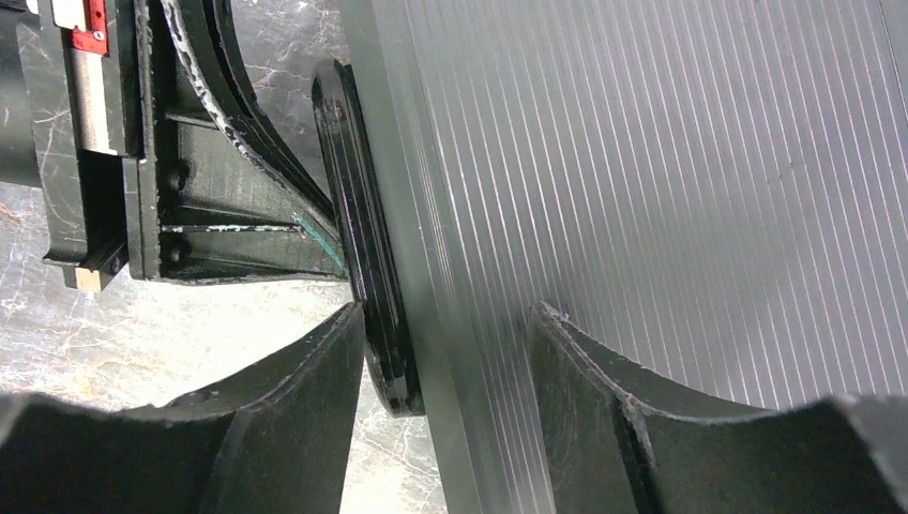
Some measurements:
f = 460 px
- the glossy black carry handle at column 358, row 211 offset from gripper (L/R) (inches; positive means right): -1.2
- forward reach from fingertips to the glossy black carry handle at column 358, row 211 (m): 0.029
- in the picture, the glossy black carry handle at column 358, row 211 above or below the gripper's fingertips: above
